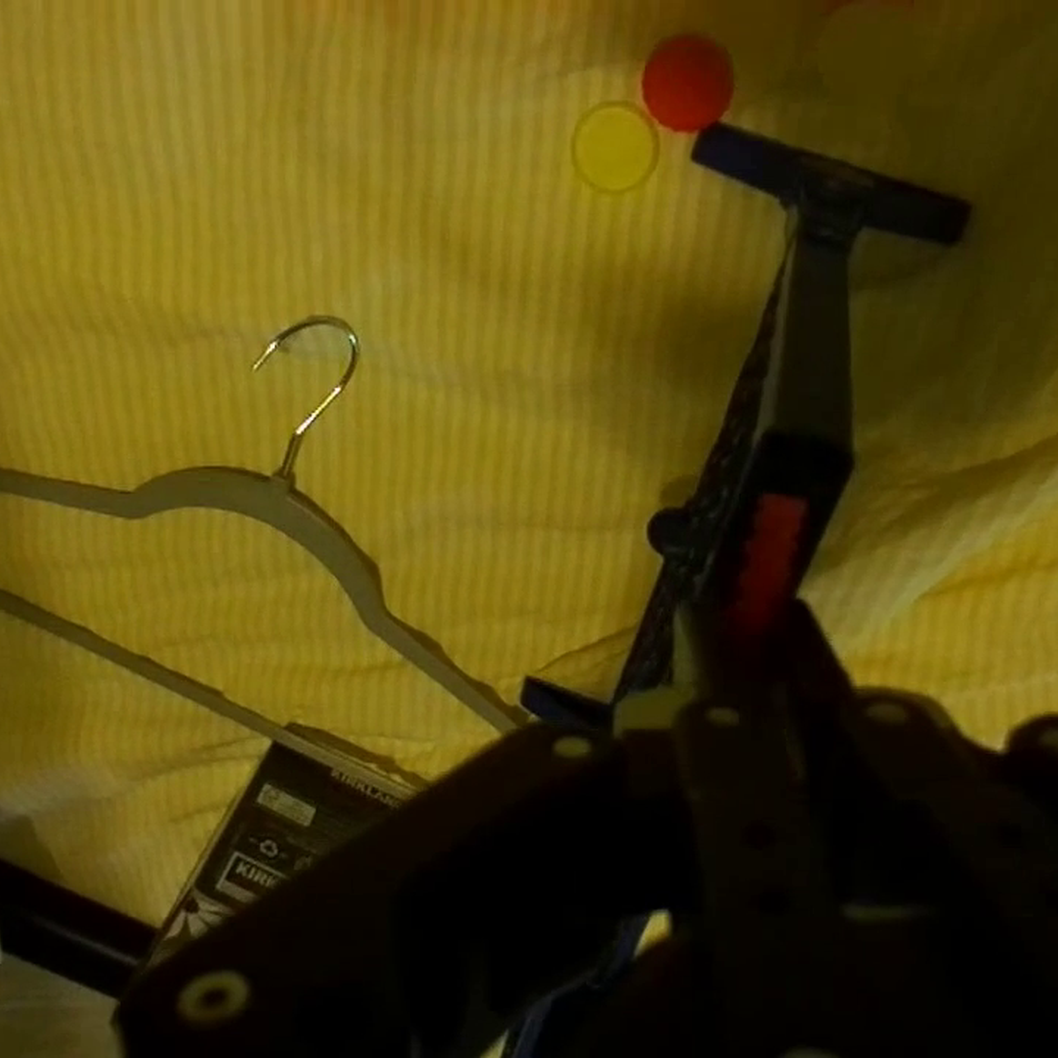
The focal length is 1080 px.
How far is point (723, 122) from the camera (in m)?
0.382
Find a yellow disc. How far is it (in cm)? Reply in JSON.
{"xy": [613, 141], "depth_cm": 39.0}
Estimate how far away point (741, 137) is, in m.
0.381
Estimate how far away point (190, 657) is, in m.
0.539
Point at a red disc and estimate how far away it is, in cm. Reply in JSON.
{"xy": [685, 71], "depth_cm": 37.4}
